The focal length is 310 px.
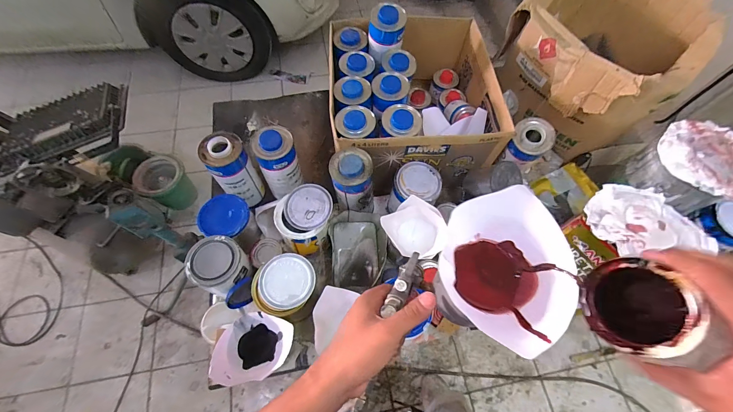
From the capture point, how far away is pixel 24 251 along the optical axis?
4.813 feet

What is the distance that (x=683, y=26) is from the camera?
0.771 meters

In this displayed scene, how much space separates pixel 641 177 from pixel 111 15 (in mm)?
2379

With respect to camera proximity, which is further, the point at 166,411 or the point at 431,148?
the point at 166,411

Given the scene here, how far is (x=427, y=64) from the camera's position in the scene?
92.9 cm

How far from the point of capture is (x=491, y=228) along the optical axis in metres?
0.293

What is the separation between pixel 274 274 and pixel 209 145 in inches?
11.26

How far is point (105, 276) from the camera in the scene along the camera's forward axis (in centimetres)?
139.6

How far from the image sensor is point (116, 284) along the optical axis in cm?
141.6

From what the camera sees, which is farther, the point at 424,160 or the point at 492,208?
the point at 424,160

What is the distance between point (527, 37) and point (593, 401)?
55.44 inches

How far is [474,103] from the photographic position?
0.810 metres

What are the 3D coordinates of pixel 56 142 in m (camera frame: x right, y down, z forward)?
(-0.705, -0.145, 0.701)

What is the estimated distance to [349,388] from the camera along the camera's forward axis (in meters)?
0.280

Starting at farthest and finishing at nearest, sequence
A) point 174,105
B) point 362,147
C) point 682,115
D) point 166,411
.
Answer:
point 174,105
point 166,411
point 682,115
point 362,147

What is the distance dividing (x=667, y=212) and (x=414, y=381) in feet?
3.497

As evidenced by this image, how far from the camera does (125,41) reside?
1.782 metres

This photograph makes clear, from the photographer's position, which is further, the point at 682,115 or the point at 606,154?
the point at 682,115

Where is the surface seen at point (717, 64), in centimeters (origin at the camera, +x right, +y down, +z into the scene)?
(133.5, -53.8, 116.9)

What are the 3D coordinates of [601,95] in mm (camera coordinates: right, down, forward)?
(498, -234, 652)

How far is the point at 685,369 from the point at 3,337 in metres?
2.250

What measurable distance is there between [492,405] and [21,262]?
7.236 ft

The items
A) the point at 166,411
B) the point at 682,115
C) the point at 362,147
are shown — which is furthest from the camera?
the point at 166,411
